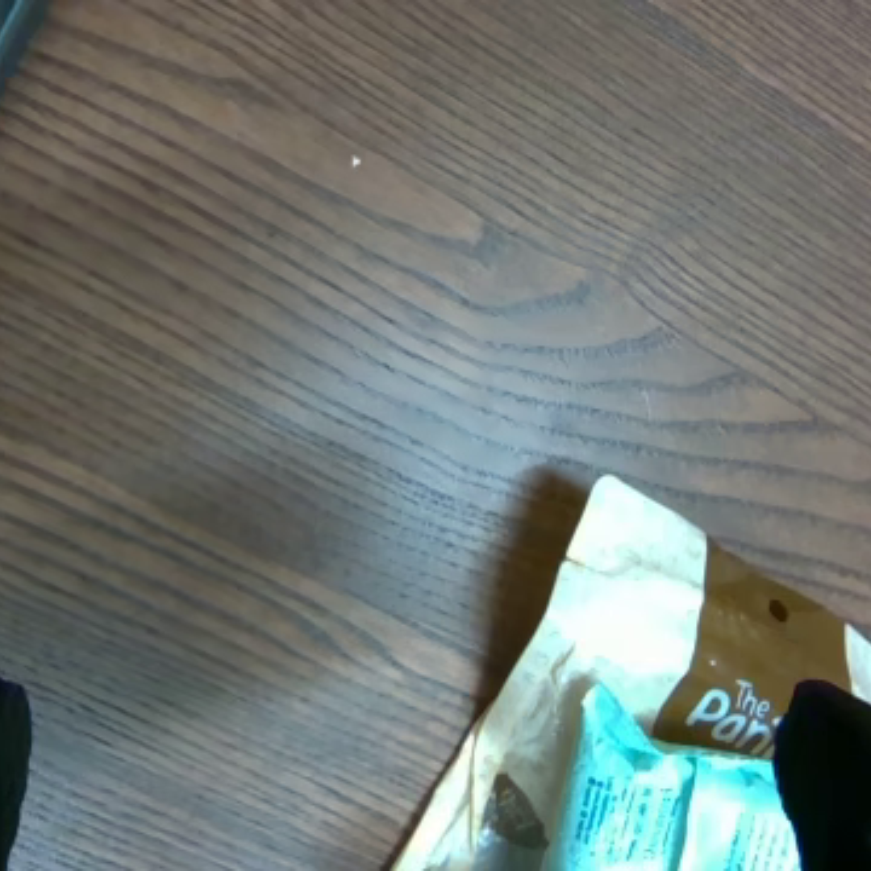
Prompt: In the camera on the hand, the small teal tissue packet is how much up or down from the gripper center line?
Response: down: 3.9in

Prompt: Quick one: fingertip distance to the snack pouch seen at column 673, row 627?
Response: 5.8in

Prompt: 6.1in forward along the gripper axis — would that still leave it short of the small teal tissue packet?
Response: no

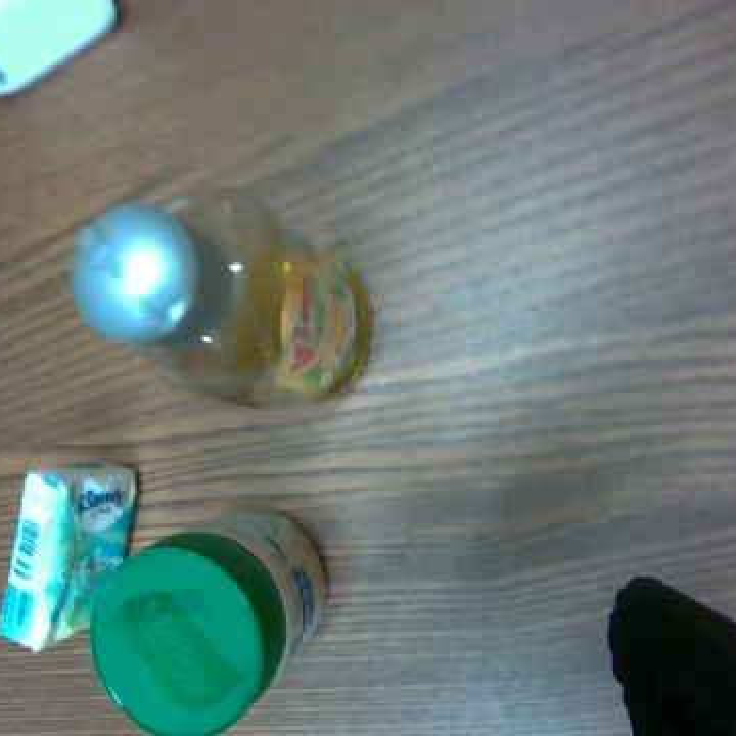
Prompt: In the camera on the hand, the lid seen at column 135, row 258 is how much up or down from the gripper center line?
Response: up: 1.3in

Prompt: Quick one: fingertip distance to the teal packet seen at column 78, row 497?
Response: 8.3in

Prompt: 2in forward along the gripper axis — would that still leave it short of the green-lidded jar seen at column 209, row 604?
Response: yes

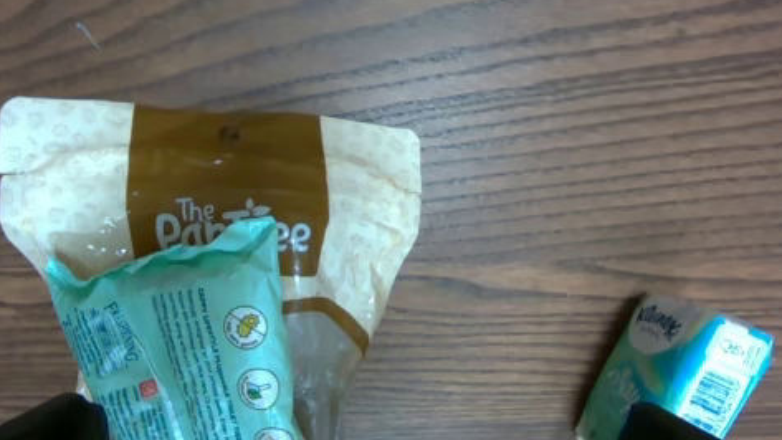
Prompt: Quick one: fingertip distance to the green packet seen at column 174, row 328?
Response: 3.3in

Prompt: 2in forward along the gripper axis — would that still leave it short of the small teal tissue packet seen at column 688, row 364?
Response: yes

